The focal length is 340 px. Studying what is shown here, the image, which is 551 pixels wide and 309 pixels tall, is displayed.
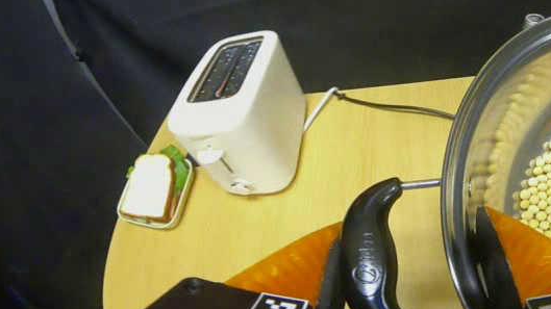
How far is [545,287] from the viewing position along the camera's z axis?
68 millimetres

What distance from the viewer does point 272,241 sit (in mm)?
415

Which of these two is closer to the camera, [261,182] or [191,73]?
[261,182]

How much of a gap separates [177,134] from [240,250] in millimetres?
175

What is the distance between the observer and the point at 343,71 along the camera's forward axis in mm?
634

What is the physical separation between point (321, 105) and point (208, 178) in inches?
8.87

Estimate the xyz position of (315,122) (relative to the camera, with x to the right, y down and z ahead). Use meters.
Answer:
(0.062, -0.057, 0.519)

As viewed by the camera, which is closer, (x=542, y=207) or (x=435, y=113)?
(x=542, y=207)

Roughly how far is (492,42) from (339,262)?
2.012 ft

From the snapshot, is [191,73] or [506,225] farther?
[191,73]

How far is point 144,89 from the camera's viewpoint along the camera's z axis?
0.739 m

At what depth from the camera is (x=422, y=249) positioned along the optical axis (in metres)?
0.327

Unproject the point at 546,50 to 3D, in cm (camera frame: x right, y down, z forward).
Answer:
(13.7, -5.8, 12.1)

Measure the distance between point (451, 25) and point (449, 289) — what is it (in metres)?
0.510

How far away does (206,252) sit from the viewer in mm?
440

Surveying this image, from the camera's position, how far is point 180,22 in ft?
1.960

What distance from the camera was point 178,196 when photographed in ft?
1.645

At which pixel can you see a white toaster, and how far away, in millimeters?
(242, 109), 363 millimeters
